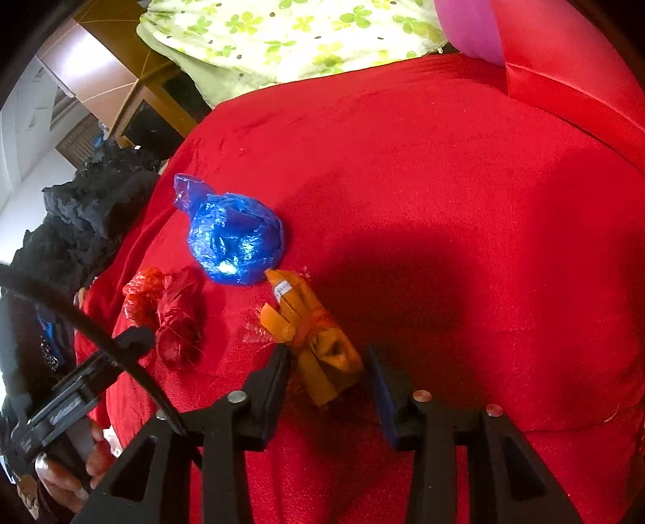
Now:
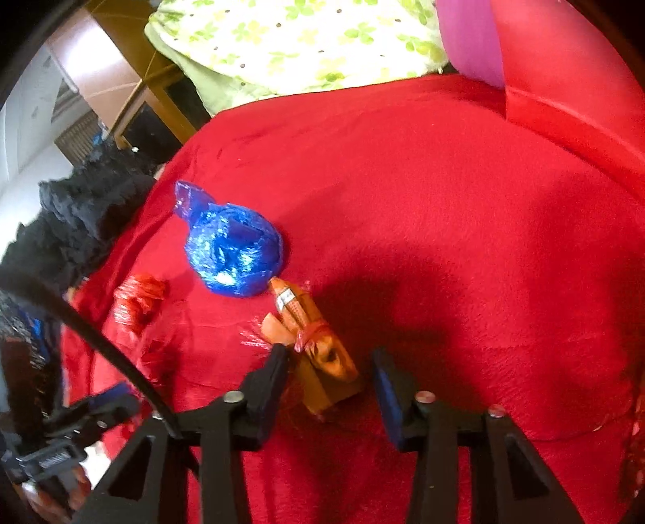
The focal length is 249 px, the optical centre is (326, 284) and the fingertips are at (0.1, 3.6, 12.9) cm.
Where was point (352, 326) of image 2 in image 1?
[354, 314]
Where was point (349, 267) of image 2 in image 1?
[350, 252]
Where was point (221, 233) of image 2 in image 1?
[219, 222]
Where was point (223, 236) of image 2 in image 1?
[221, 225]
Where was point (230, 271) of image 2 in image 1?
[232, 260]
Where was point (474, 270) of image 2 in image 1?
[479, 252]
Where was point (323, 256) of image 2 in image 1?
[324, 242]
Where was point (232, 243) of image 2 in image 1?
[231, 232]
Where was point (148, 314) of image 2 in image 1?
[156, 308]
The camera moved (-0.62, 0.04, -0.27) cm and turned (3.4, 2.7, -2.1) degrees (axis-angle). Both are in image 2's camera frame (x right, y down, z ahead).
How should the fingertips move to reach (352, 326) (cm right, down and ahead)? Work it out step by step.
Same point in image 1: (354, 314)
Lens distortion: small
Without the rotation = (354, 314) rotated by (-3.4, -2.7, 2.1) degrees = (341, 330)
Parallax in x = 341 - 352 = -11 px
Pixels from centre = 341 - 326 = 15 px
Depth = (focal length · move right - pixels from centre · move ahead) / parallax = (249 · (-0.62) - 15 · (-0.27)) / (-11) = (-154.38 - (-4.05)) / (-11) = -150.33 / (-11) = 13.7 cm
Right of the camera = (x - centre x) · depth / focal length = (352 - 326) · 13.7 / 249 = 1.4 cm
Down from the camera = (y - centre y) · depth / focal length = (326 - 284) · 13.7 / 249 = 2.3 cm
From the fingertips = (right, down, depth) - fingertips = (1.4, 2.3, 13.7) - (0.1, 3.6, 12.9) = (1.3, -1.3, 0.8) cm
Between the fingers? maybe
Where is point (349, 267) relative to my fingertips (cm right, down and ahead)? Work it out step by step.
Same point in image 1: (350, 252)
Lens distortion: small
Without the rotation = (350, 252) rotated by (-3.4, -2.7, 2.1) degrees = (339, 268)
Parallax in x = 339 - 349 = -10 px
Pixels from centre = 339 - 326 = 13 px
Depth = (focal length · move right - pixels from centre · move ahead) / parallax = (249 · (-0.62) - 13 · (-0.27)) / (-10) = (-154.38 - (-3.51)) / (-10) = -150.87 / (-10) = 15.1 cm
Right of the camera = (x - centre x) · depth / focal length = (349 - 326) · 15.1 / 249 = 1.4 cm
Down from the camera = (y - centre y) · depth / focal length = (267 - 284) · 15.1 / 249 = -1.0 cm
From the fingertips = (right, down, depth) - fingertips = (1.4, -1.0, 15.1) - (0.1, 3.6, 12.9) = (1.3, -4.6, 2.2) cm
Between the fingers? no
